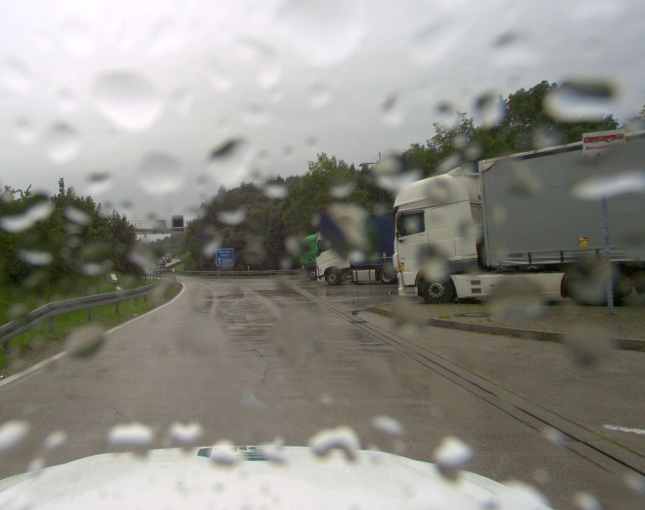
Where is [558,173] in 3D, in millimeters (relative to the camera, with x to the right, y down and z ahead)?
(5636, -1997, 13538)

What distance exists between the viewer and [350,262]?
98.0 ft

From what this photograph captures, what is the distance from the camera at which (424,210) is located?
15.5 meters

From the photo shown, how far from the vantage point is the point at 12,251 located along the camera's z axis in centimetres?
1470

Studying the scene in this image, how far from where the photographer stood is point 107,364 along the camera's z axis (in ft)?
23.6

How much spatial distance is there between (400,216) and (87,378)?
1132cm

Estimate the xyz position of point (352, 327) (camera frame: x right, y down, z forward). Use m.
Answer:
(0.60, 1.67, 11.78)

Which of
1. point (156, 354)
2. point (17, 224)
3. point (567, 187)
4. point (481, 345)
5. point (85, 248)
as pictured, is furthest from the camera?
point (85, 248)

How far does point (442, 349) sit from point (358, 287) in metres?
19.5

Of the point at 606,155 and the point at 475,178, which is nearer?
the point at 606,155

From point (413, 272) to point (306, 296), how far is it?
7988 millimetres

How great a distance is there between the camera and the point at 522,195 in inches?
551

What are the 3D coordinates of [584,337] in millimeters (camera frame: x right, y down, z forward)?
(4031, 1313, 8745)

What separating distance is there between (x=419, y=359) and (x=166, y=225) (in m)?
57.2

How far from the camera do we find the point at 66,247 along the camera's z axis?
1933cm

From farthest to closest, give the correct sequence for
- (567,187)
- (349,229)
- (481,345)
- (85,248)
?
(349,229) → (85,248) → (567,187) → (481,345)

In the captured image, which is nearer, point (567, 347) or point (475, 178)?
point (567, 347)

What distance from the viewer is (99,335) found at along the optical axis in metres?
9.99

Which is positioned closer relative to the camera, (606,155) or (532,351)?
(532,351)

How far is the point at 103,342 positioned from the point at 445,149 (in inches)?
1256

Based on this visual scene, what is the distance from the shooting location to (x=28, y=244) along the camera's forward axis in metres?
15.6

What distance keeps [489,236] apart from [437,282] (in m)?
1.98

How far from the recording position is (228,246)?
228ft
